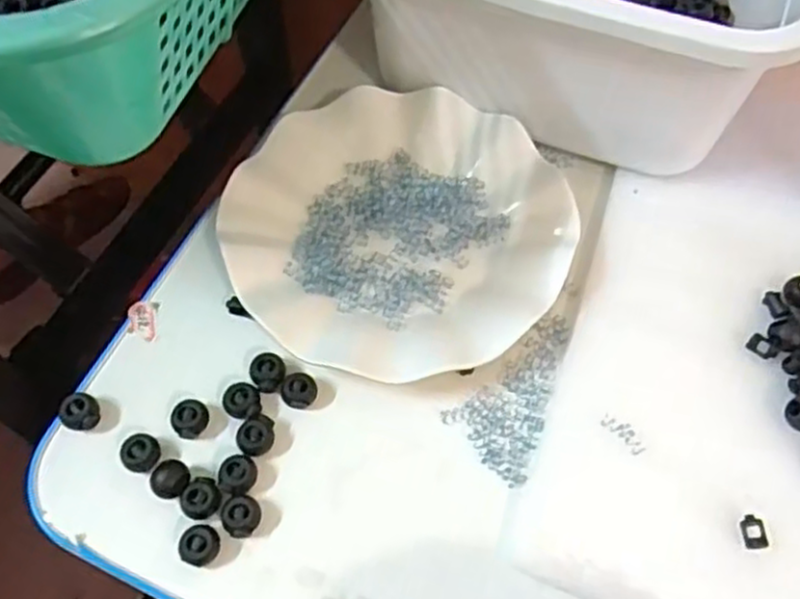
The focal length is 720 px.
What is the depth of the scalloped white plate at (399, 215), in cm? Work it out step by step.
Edge pixels: (215, 231), (581, 231)
True span ≈ 20.2 cm
Span in the image = 581 - 215 = 366 px
Depth = focal length * true span / span in the image = 720 * 20.2 / 366 = 39.7 cm
